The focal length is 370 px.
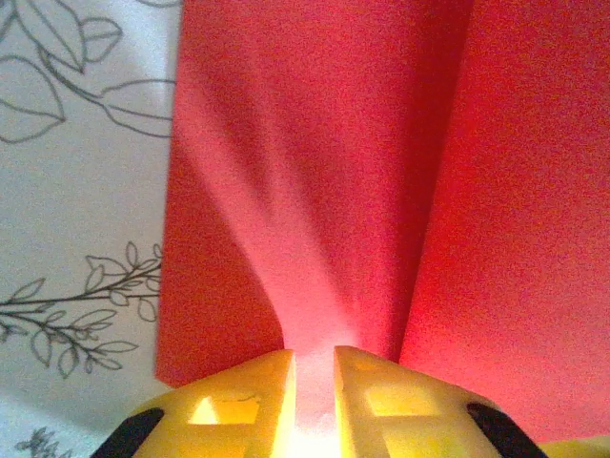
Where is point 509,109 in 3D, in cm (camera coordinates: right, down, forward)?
(4.7, -2.8, 8.7)

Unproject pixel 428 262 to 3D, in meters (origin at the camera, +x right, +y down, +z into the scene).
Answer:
(0.035, 0.010, 0.107)

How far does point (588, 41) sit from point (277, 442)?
100 mm

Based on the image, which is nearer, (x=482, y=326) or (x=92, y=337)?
(x=92, y=337)

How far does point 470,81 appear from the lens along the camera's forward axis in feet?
0.29

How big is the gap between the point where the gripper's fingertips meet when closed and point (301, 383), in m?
0.009

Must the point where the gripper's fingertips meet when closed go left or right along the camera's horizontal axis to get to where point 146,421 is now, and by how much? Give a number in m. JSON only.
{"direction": "left", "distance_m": 0.028}

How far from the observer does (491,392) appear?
0.369ft

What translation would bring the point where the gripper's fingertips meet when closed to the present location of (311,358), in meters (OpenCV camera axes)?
(-0.001, -0.001, 0.003)

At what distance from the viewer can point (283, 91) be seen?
6.6cm

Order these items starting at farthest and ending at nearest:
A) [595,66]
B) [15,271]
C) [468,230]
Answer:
[468,230] > [595,66] > [15,271]

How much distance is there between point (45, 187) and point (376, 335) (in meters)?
0.09

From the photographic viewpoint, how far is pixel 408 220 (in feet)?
0.33

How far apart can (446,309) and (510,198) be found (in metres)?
0.04

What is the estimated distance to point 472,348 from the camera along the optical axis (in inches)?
4.28

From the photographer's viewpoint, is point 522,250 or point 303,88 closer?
point 303,88

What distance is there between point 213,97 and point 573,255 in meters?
0.09

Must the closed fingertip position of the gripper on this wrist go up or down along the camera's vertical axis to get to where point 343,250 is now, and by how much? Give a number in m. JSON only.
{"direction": "up", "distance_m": 0.029}

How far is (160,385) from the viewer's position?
72 mm

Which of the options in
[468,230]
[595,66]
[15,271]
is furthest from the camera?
[468,230]

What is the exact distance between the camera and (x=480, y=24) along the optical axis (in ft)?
0.27

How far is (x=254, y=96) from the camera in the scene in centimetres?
6.3

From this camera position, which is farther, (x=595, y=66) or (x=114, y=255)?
(x=595, y=66)

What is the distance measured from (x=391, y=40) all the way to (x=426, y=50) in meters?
0.01

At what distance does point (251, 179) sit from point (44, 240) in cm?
3.3

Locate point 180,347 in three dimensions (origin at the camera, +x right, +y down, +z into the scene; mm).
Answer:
(-25, 23, 71)

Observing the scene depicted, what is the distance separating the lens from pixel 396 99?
0.08m
